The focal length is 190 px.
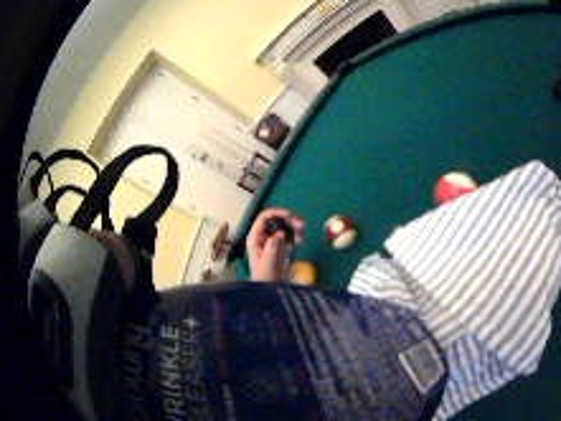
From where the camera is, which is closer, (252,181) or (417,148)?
(417,148)

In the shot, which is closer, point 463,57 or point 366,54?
point 463,57

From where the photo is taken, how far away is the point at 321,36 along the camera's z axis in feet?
6.078

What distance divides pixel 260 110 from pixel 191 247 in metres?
2.233

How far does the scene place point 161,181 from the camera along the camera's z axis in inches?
95.79

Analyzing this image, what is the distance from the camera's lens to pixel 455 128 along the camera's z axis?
22.4 centimetres

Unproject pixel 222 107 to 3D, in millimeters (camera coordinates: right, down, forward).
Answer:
(-910, -1471, 2593)

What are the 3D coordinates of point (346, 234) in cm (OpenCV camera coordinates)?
(10.8, 4.1, 30.7)

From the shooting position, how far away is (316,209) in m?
0.491

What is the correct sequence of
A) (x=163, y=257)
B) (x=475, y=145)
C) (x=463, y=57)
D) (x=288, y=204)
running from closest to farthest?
(x=475, y=145)
(x=463, y=57)
(x=288, y=204)
(x=163, y=257)

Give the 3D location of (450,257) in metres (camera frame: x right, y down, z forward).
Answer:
(0.166, 0.050, 0.140)

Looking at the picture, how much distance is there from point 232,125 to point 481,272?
3052 millimetres

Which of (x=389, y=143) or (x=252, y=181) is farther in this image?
(x=252, y=181)

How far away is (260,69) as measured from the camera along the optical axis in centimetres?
232.6

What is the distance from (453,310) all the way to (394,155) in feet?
1.010

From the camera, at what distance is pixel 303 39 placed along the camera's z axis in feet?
6.261

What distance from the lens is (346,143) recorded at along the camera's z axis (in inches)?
20.62

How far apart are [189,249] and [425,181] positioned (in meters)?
3.076

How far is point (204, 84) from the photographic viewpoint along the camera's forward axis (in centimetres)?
238.5

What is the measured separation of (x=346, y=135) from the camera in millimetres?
548

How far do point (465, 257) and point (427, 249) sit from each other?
4.6 cm

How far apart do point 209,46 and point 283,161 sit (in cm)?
256.0

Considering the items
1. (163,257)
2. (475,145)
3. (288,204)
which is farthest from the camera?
(163,257)
